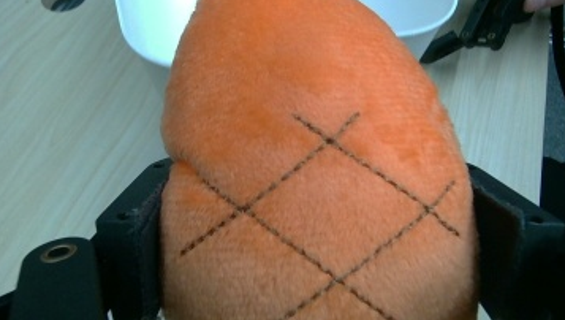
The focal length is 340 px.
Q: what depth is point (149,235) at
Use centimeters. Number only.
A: 7.1
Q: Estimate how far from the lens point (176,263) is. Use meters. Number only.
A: 0.068
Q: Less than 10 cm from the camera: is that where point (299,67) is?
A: yes
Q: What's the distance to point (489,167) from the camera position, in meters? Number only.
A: 0.309
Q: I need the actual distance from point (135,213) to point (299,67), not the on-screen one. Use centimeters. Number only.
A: 4.4
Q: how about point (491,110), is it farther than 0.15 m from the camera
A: yes
